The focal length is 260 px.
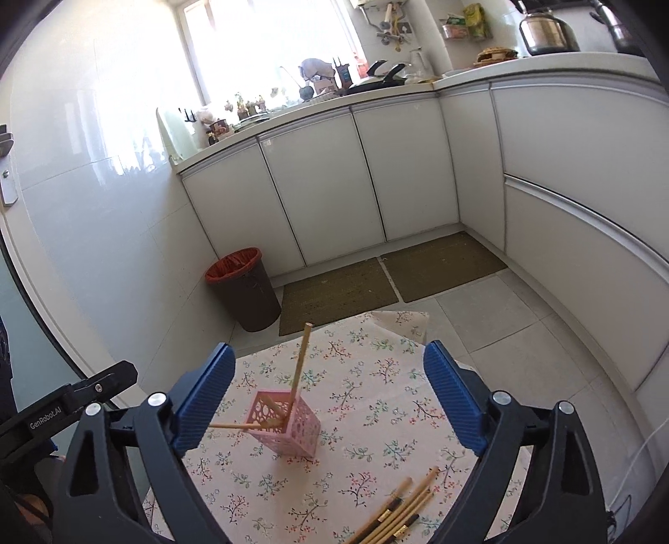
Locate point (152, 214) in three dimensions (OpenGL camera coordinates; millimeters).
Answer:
(-639, 223, -750)

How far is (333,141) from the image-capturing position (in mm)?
958

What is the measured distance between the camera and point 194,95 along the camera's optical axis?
119.3 cm

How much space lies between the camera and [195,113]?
3.878 ft

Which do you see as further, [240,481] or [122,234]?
[122,234]

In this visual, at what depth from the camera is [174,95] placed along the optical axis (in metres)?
0.95

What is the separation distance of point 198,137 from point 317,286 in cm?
109.9

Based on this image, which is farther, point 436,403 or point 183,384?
point 436,403

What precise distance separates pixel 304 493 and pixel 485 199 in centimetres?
108.3

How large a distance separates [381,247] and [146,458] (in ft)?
4.14

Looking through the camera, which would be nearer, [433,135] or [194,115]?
[433,135]

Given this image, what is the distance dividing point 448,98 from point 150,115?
1.27 m

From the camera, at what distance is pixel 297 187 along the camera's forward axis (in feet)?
3.45

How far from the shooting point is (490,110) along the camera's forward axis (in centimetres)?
58.7

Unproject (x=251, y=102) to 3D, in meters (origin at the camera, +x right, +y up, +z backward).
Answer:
(-0.497, 1.109, -1.318)

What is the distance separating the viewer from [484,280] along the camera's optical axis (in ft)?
2.93

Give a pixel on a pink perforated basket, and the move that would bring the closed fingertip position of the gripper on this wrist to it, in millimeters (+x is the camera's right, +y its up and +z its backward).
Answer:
(293,429), offset (-49, -164, -164)

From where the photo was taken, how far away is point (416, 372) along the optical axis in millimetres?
408
